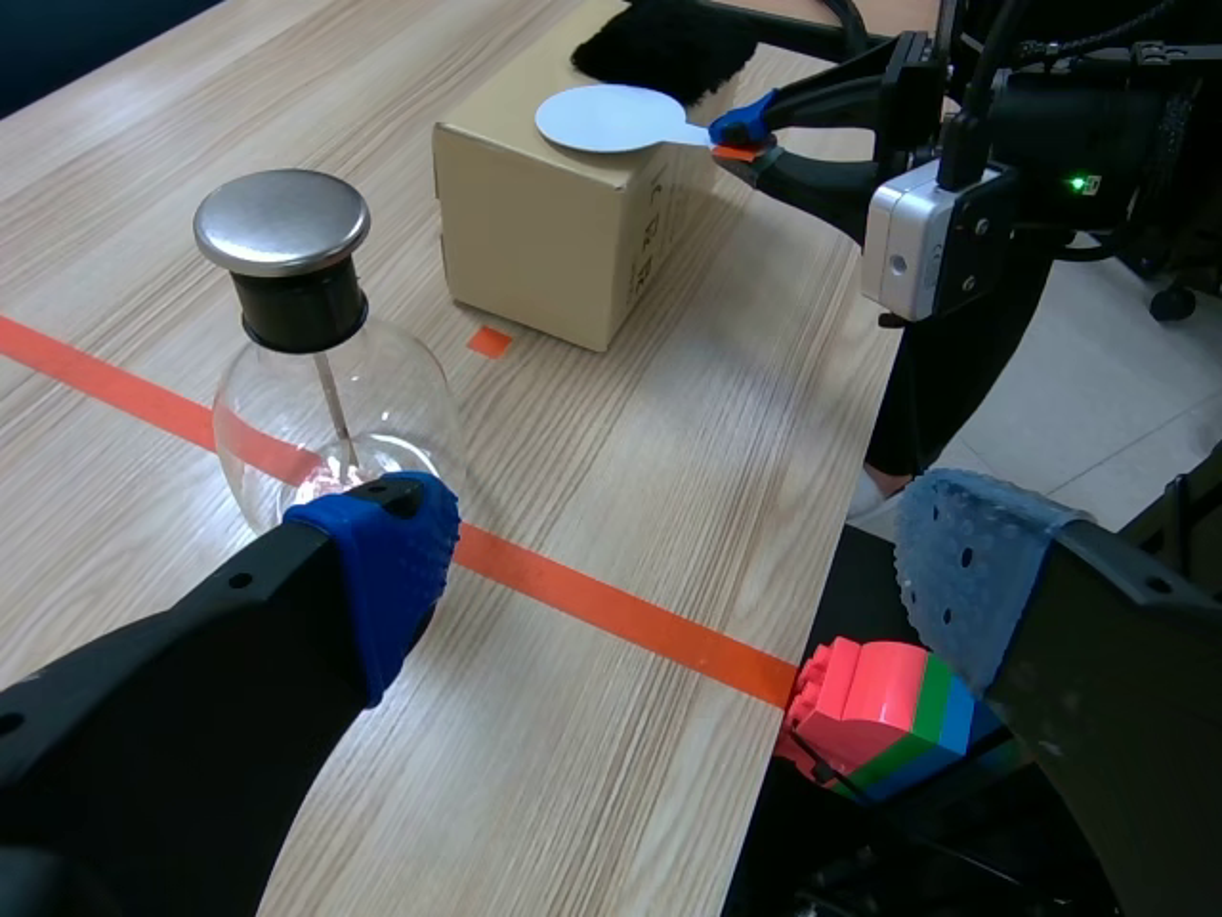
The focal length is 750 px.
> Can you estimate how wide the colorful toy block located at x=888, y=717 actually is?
6.2 cm
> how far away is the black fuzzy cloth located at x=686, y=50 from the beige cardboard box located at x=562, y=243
12.7 cm
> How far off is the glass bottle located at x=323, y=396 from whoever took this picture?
25.9 cm
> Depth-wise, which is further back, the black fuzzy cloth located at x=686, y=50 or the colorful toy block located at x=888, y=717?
The black fuzzy cloth
